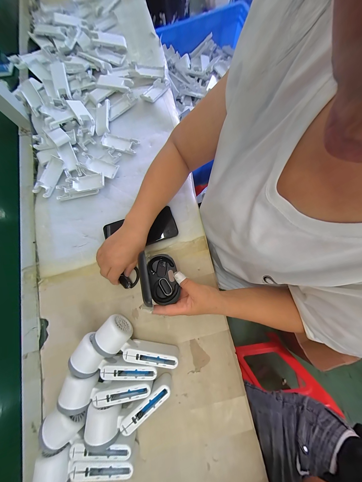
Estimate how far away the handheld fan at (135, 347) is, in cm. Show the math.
Edges: (96, 331), (177, 365)
Physical span ~ 17.3 cm
Span in pixels = sqrt((177 - 96)**2 + (365 - 331)**2) = 88 px
Focal length ~ 160 px
Distance = focal length * physical span / span in pixels = 160 * 17.3 / 88 = 31.5 cm
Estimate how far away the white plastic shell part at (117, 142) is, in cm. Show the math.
Edges: (101, 136), (136, 145)
Physical span ~ 9.6 cm
Span in pixels = sqrt((136 - 101)**2 + (145 - 136)**2) = 36 px
Distance = focal length * physical span / span in pixels = 160 * 9.6 / 36 = 42.7 cm
